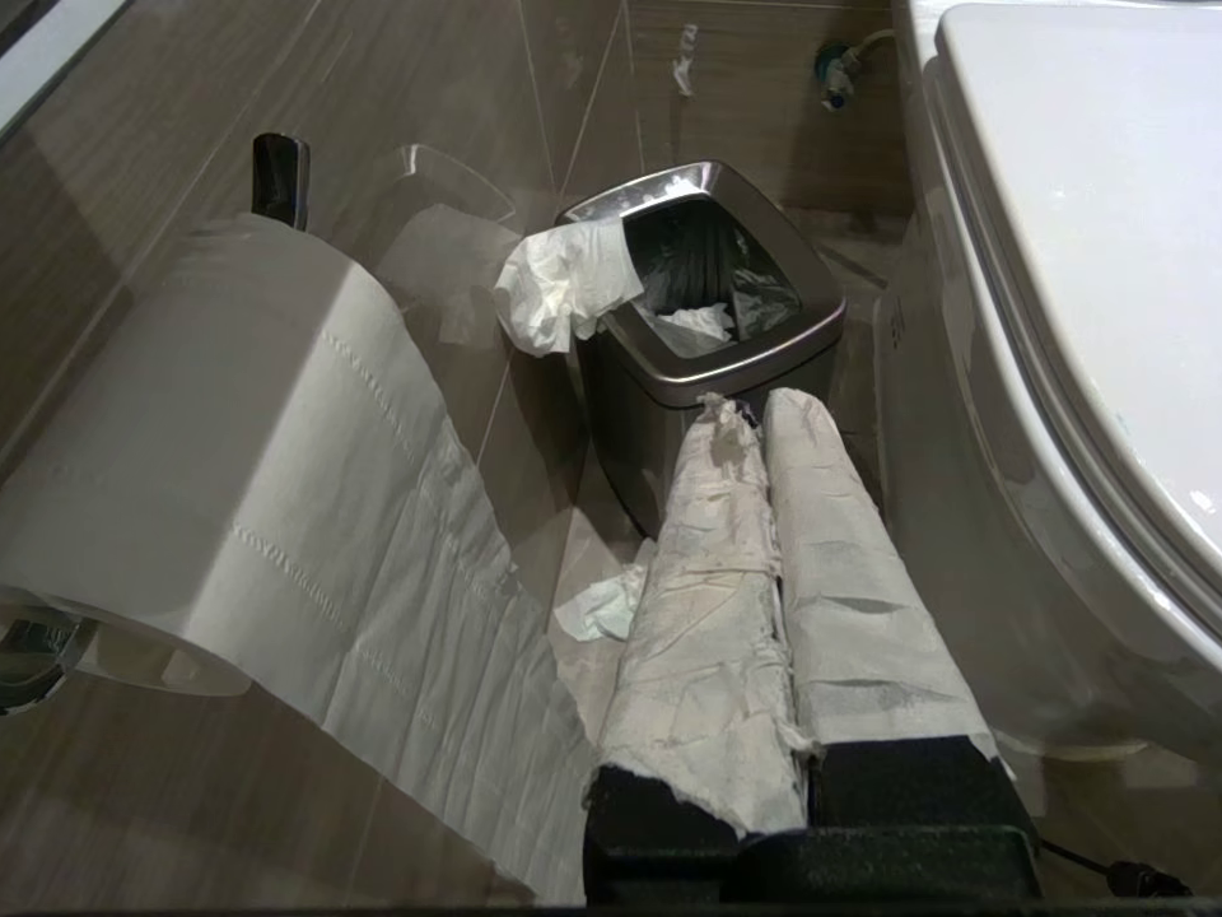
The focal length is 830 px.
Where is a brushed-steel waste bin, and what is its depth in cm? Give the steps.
Position in the image: (732, 269)
Endpoints: (584, 393), (792, 226)
Size in the image = √((792 - 584)² + (393 - 226)²) = 267 px
True size ≈ 21.7 cm
Depth = focal length · true size / size in the image = 830 · 21.7 / 267 = 67.5 cm
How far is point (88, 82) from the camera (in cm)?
22.8
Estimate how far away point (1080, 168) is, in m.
0.451
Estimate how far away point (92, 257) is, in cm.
23.7
